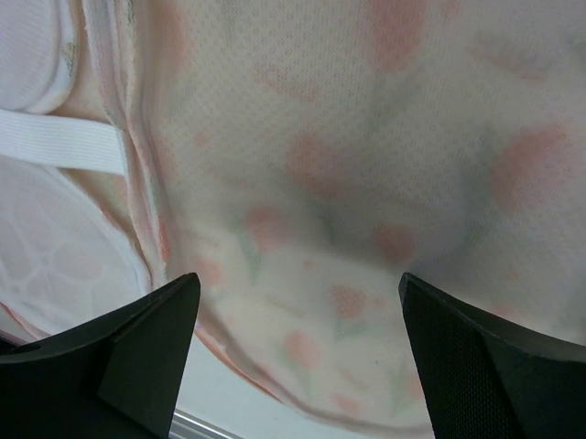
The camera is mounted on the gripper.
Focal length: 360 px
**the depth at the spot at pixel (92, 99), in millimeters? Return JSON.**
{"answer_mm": 161}

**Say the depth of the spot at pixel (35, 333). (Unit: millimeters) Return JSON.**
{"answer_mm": 353}

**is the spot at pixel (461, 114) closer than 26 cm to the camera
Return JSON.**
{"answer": true}

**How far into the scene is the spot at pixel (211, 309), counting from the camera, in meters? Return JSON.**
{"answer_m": 0.213}

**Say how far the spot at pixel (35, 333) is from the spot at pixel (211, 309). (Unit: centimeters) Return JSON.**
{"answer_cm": 26.0}

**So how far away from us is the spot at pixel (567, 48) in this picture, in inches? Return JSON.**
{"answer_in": 3.7}

